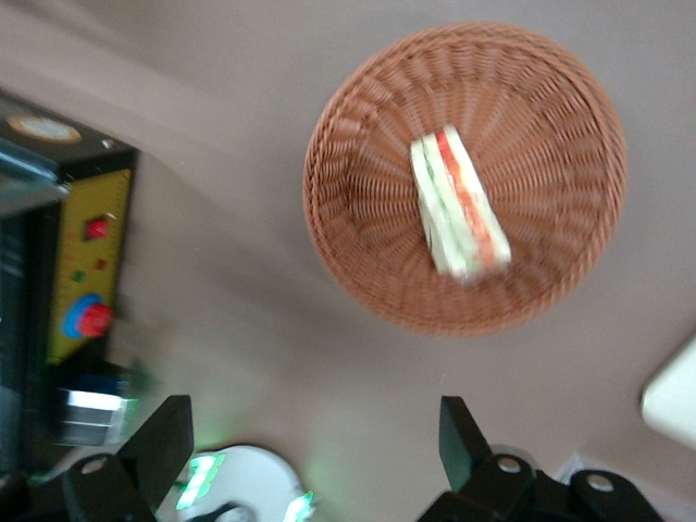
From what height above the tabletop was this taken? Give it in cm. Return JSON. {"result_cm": 45.6}
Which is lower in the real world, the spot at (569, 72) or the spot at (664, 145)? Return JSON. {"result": "spot at (664, 145)"}
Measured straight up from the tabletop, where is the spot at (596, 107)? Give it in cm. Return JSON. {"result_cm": 5.0}
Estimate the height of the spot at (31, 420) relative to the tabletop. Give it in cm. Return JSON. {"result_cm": 12.0}
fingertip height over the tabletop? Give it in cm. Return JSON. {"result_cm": 32.9}
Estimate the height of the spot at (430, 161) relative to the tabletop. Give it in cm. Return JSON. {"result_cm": 4.7}
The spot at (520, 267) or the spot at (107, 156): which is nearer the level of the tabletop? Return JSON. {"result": "spot at (520, 267)"}
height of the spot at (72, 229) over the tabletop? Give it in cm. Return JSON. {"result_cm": 10.0}
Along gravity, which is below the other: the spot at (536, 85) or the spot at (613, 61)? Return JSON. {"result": "spot at (613, 61)"}
